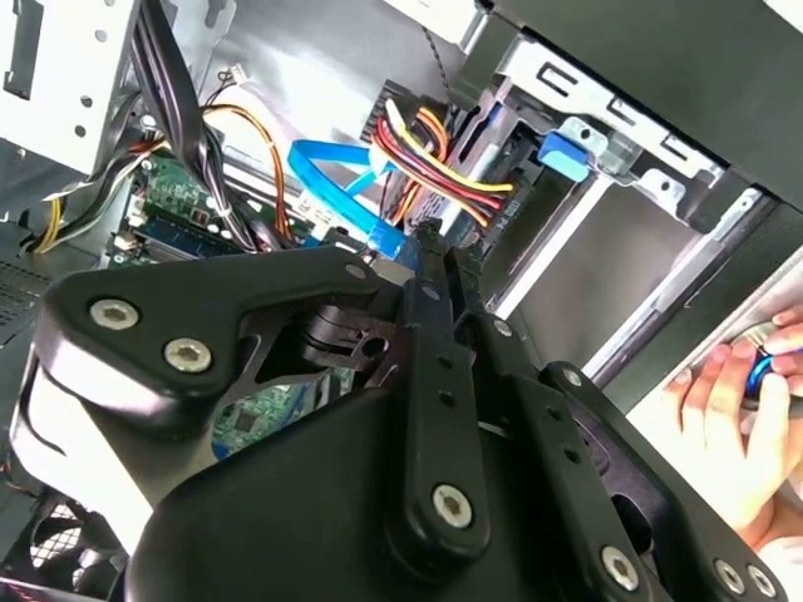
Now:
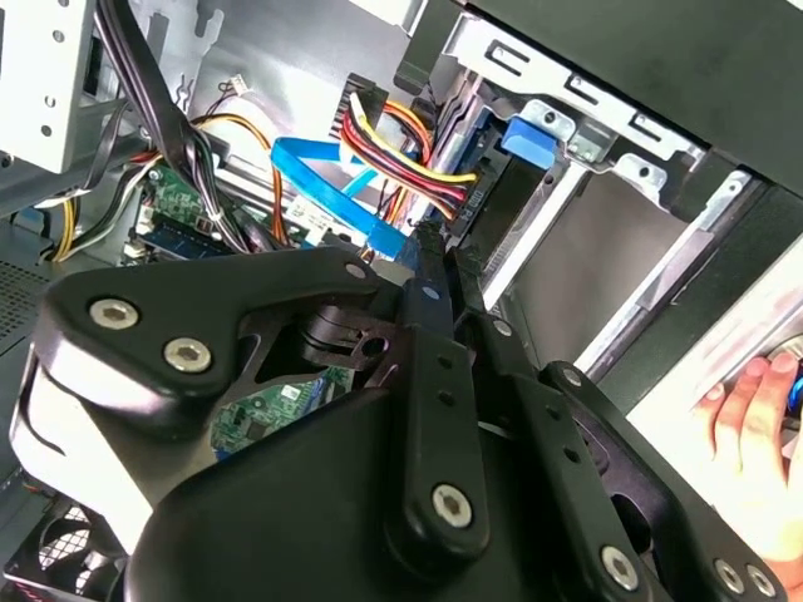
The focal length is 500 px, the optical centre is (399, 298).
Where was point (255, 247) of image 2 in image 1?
[262, 243]
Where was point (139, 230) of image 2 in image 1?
[133, 221]
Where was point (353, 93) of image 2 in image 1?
[389, 100]
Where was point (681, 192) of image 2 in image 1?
[699, 206]
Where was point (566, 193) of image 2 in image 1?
[592, 204]
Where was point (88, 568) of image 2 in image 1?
[81, 566]
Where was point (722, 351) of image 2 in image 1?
hidden
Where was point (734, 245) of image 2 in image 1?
[744, 255]
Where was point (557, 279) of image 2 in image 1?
[554, 274]
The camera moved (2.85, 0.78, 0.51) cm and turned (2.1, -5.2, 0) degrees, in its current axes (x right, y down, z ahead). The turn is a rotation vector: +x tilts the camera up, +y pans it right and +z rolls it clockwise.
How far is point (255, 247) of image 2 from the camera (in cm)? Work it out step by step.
In image 1: (262, 243)
Lens distortion: small
With the camera's turn undone = (262, 243) rotated by (-2.1, 5.2, 0) degrees = (310, 262)
Disparity in x = 310 − 255 = 55 px
Pixels from centre = 310 − 399 = -89 px
Depth = (focal length × move right − pixels from centre × move ahead) ÷ disparity = (500 × 2.85 − (-89) × 0.51) ÷ 55 = (1425 − (-45.39)) ÷ 55 = 1470.39 ÷ 55 = 26.7 cm
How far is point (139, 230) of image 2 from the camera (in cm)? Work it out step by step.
In image 1: (133, 221)
Lens distortion: small
With the camera's turn undone = (133, 221) rotated by (-2.1, 5.2, 0) degrees = (190, 243)
Disparity in x = 190 − 139 = 51 px
Pixels from centre = 190 − 399 = -209 px
Depth = (focal length × move right − pixels from centre × move ahead) ÷ disparity = (500 × 2.85 − (-209) × 0.51) ÷ 51 = (1425 − (-106.59)) ÷ 51 = 1531.59 ÷ 51 = 30.0 cm
